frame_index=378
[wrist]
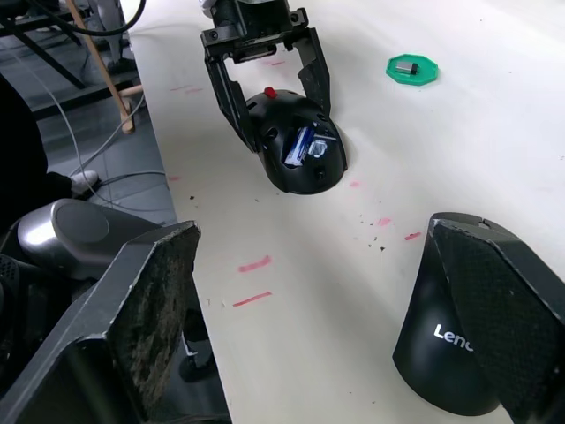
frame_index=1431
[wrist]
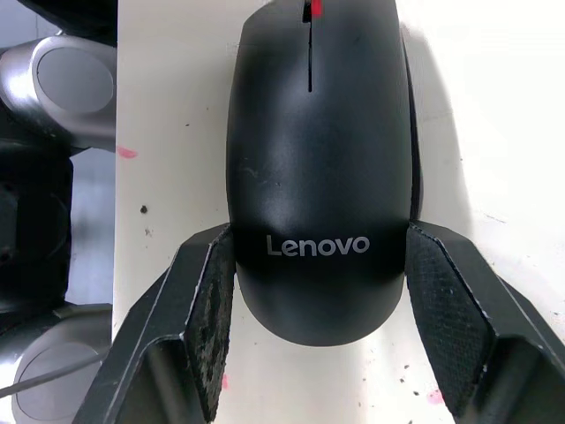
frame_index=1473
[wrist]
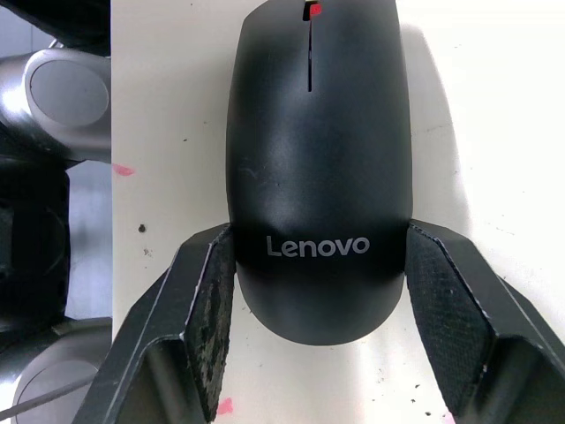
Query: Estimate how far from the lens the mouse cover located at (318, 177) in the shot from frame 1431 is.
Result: The estimated depth of the mouse cover located at (318, 177) in the shot from frame 1431 from the camera is 8.7 cm.
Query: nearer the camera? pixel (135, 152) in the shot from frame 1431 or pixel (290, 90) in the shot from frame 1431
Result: Of pixel (135, 152) in the shot from frame 1431 and pixel (290, 90) in the shot from frame 1431, the shallower in depth is pixel (290, 90) in the shot from frame 1431.
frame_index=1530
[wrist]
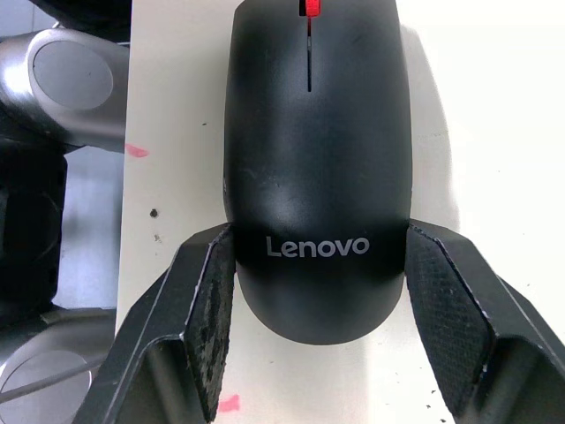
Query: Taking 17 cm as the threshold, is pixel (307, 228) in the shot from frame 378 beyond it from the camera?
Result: yes
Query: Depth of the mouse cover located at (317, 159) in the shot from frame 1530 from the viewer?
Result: In camera coordinates, the mouse cover located at (317, 159) in the shot from frame 1530 has a depth of 8.8 cm.
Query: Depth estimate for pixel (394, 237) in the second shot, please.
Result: The range from the camera to pixel (394, 237) in the second shot is 9.1 cm.
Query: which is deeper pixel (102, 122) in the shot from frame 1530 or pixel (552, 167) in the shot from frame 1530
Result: From the camera's viewpoint, the farther of pixel (102, 122) in the shot from frame 1530 and pixel (552, 167) in the shot from frame 1530 is pixel (102, 122) in the shot from frame 1530.
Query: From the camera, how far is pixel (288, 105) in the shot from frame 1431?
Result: Pixel (288, 105) in the shot from frame 1431 appears at a camera distance of 9.1 cm.
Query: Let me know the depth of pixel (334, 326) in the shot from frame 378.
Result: The distance between the lens and pixel (334, 326) in the shot from frame 378 is 18.4 cm.
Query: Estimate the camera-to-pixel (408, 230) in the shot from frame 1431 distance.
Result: Pixel (408, 230) in the shot from frame 1431 is at a depth of 9.2 cm.
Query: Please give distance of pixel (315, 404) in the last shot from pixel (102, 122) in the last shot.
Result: The 3D distance between pixel (315, 404) in the last shot and pixel (102, 122) in the last shot comes to 27.4 cm.
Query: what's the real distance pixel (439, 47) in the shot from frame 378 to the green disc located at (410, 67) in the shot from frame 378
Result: Going straight from pixel (439, 47) in the shot from frame 378 to the green disc located at (410, 67) in the shot from frame 378 covers 6.0 cm.
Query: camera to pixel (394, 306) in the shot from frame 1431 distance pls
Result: Pixel (394, 306) in the shot from frame 1431 is at a depth of 10.0 cm.
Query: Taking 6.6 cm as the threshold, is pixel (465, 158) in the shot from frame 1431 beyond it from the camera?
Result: yes
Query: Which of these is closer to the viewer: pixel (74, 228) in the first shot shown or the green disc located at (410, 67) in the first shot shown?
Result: Comparing how far pixel (74, 228) in the first shot shown and the green disc located at (410, 67) in the first shot shown are from the camera, the nearer is the green disc located at (410, 67) in the first shot shown.
